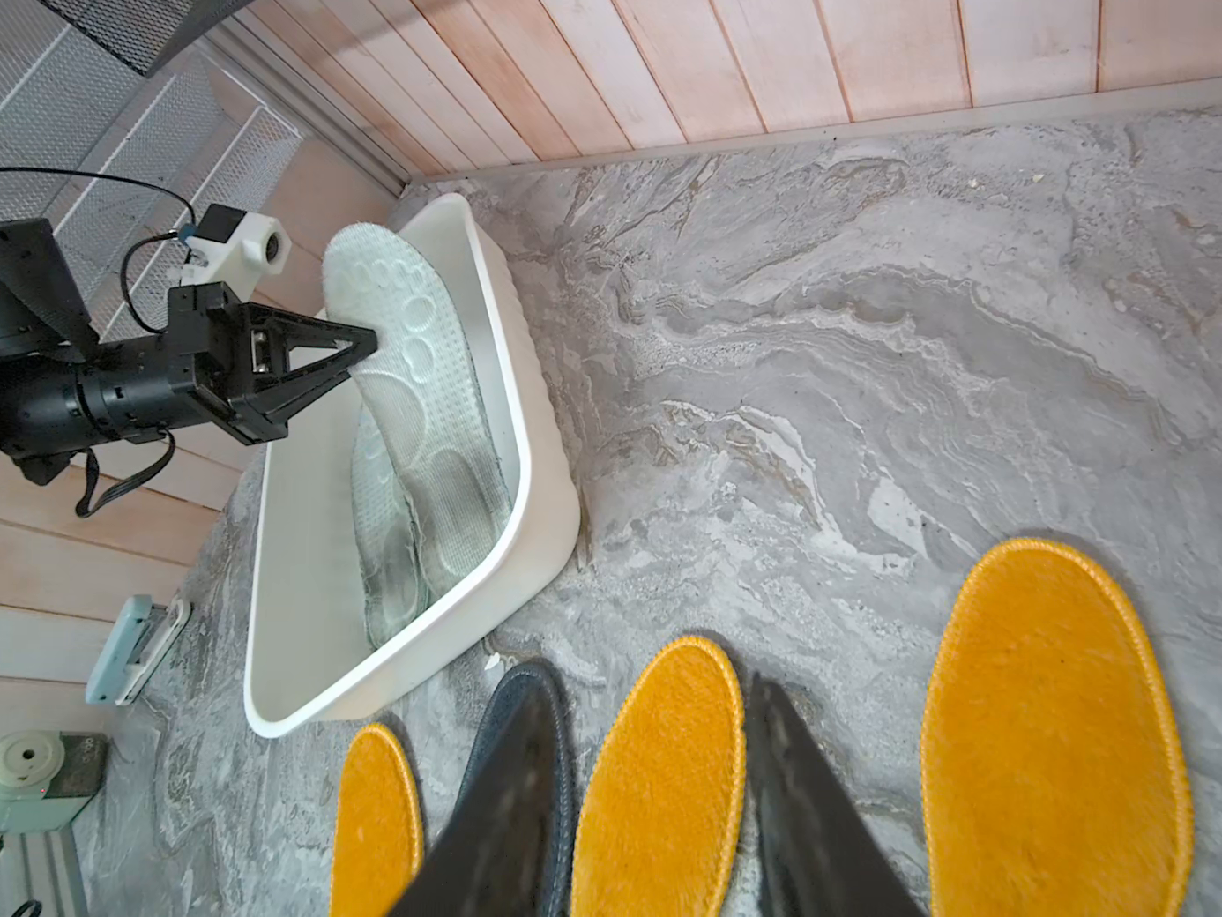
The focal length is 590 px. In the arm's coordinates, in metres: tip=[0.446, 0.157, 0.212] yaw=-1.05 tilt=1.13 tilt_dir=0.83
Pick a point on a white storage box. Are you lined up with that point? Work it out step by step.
White storage box: at (316, 661)
Going straight down, the gripper lands at: (916, 765)
Gap right in the picture ~ -0.373 m
Gap up in the picture ~ 0.057 m
Picture right, in the arm's axes = (cos(yaw), sin(yaw)) = (cos(-1.05), sin(-1.05)) = (0.498, -0.867)
Picture up, in the arm's axes = (-sin(yaw), cos(yaw)) = (0.867, 0.498)
Move = gap right * picture right + gap up * picture up = -0.373 * (0.498, -0.867) + 0.057 * (0.867, 0.498) = (-0.136, 0.352) m
Goal = tip + move = (0.446, 0.157) + (-0.136, 0.352) = (0.310, 0.509) m
Length of the move = sqrt((-0.136)**2 + 0.352**2) = 0.377 m
Lined up (within 0.02 m)? 0.377 >= 0.02, so no
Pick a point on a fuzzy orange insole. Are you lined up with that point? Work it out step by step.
Fuzzy orange insole: at (1052, 756)
Going straight down, the gripper lands at: (916, 765)
Gap right in the picture ~ 0.047 m
Gap up in the picture ~ 0.002 m
Picture right, in the arm's axes = (cos(yaw), sin(yaw)) = (cos(-1.05), sin(-1.05)) = (0.498, -0.867)
Picture up, in the arm's axes = (-sin(yaw), cos(yaw)) = (0.867, 0.498)
Move = gap right * picture right + gap up * picture up = 0.047 * (0.498, -0.867) + 0.002 * (0.867, 0.498) = (0.025, -0.040) m
Goal = tip + move = (0.446, 0.157) + (0.025, -0.040) = (0.471, 0.117) m
Length of the move = sqrt(0.025**2 + (-0.040)**2) = 0.047 m
Lined up (within 0.02 m)? 0.047 >= 0.02, so no
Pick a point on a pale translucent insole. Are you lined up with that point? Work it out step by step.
Pale translucent insole: at (428, 533)
Going straight down, the gripper lands at: (916, 765)
Gap right in the picture ~ -0.292 m
Gap up in the picture ~ 0.130 m
Picture right, in the arm's axes = (cos(yaw), sin(yaw)) = (cos(-1.05), sin(-1.05)) = (0.498, -0.867)
Picture up, in the arm's axes = (-sin(yaw), cos(yaw)) = (0.867, 0.498)
Move = gap right * picture right + gap up * picture up = -0.292 * (0.498, -0.867) + 0.130 * (0.867, 0.498) = (-0.033, 0.318) m
Goal = tip + move = (0.446, 0.157) + (-0.033, 0.318) = (0.413, 0.475) m
Length of the move = sqrt((-0.033)**2 + 0.318**2) = 0.320 m
Lined up (within 0.02 m)? 0.320 >= 0.02, so no
